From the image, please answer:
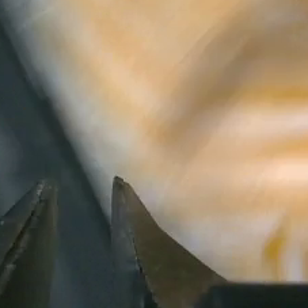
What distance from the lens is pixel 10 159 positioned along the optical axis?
0.371 m

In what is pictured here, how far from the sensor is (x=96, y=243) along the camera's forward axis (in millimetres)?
351

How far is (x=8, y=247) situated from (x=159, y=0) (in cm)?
25.4

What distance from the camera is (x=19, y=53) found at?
0.363 m

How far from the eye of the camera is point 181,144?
328 mm

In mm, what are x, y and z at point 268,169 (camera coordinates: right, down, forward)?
(64, 8, 311)

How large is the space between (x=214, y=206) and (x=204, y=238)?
0.020m

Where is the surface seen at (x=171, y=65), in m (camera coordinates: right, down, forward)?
(0.010, -0.054, 0.326)

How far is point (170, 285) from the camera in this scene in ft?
0.260

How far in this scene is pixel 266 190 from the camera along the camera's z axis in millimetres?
312

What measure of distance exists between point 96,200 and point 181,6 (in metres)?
0.134

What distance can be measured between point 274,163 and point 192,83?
0.067m

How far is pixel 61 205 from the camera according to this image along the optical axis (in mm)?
358

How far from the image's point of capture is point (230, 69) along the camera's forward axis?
31.4cm

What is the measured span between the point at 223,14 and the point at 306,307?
295 millimetres

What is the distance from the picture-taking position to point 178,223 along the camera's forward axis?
333 millimetres

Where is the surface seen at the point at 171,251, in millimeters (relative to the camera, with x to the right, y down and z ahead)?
(3, 17, 97)

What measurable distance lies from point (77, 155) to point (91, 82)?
0.162ft
